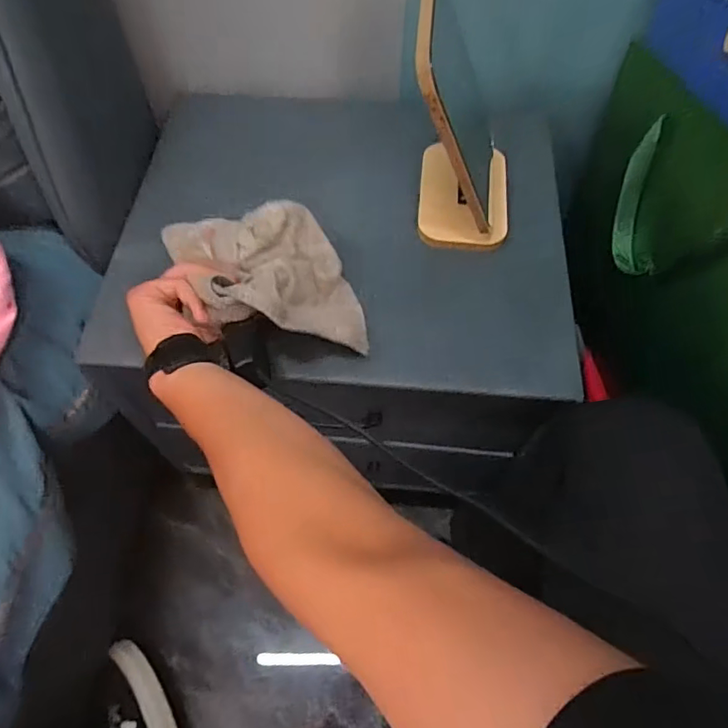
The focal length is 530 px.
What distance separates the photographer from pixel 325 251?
0.521 m

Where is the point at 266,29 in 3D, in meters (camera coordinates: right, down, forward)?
(-0.116, -0.397, 0.634)

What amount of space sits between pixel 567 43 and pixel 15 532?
2.436 feet

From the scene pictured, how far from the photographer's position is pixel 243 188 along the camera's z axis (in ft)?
2.051

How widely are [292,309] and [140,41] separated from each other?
1.335 feet

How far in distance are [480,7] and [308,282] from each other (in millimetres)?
362

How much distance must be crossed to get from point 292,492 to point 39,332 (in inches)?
14.90

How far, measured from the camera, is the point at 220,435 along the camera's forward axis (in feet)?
1.132

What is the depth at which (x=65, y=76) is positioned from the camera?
0.457 metres

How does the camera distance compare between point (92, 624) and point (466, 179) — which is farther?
point (92, 624)

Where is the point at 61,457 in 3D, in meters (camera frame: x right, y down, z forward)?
(-0.293, 0.091, 0.518)

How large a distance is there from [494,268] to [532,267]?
0.129 ft

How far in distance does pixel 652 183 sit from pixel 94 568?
0.845 m

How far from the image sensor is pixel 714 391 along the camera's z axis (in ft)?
1.764

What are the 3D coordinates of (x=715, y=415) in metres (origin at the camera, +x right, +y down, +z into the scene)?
(0.357, 0.052, 0.542)

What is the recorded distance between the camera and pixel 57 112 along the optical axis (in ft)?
1.523

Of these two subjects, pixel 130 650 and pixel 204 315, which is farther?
pixel 130 650

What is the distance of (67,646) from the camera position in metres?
0.706

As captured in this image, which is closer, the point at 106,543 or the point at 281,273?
the point at 281,273

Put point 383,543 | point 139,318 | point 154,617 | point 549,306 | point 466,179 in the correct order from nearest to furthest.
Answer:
point 383,543, point 139,318, point 466,179, point 549,306, point 154,617

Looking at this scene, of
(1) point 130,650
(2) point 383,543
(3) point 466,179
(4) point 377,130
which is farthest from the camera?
(1) point 130,650

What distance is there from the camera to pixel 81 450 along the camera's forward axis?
758 millimetres

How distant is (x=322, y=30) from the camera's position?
2.068 feet
